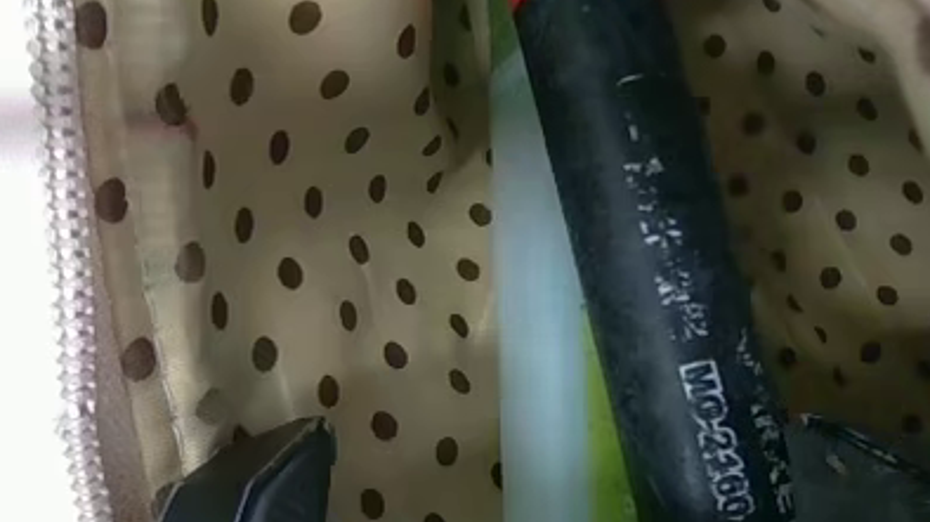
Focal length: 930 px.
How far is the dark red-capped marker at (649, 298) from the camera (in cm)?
11.4
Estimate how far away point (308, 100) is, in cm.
10.4
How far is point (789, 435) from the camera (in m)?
0.097
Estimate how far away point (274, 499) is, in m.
0.077
